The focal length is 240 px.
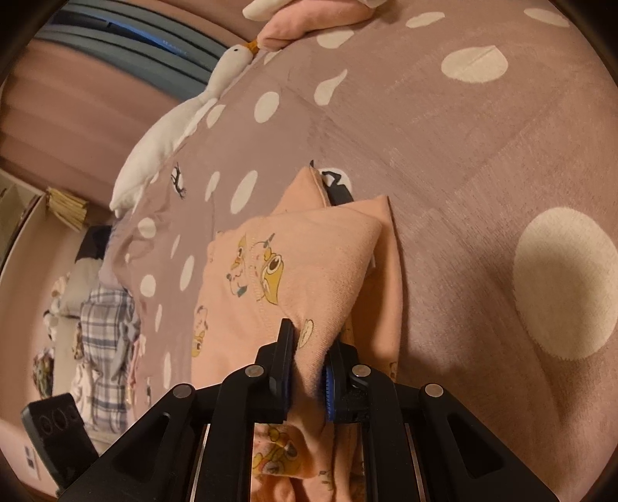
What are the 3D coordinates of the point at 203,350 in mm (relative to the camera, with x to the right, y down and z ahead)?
(-92, 75, 184)

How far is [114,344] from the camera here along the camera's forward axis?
734 millimetres

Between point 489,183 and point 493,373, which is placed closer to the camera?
point 493,373

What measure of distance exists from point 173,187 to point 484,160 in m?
0.675

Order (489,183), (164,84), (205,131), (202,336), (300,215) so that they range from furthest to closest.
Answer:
1. (164,84)
2. (205,131)
3. (202,336)
4. (300,215)
5. (489,183)

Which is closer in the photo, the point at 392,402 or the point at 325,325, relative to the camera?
the point at 392,402

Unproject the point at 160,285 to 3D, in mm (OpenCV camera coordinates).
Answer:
(-397, 56, 550)

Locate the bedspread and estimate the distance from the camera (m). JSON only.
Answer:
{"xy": [483, 162], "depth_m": 0.100}

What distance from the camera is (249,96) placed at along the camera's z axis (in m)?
0.390

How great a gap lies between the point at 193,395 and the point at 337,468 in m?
0.082

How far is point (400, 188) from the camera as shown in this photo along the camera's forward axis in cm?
13.7

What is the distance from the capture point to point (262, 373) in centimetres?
7.9

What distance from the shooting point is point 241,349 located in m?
0.149

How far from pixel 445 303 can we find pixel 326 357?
6.1 centimetres

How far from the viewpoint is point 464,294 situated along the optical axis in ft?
0.306

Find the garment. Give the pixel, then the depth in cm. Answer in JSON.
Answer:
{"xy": [294, 270], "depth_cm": 13.2}

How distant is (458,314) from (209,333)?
0.596 feet

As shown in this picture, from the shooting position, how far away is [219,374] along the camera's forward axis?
159mm

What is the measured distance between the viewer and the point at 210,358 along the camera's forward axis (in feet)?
0.572
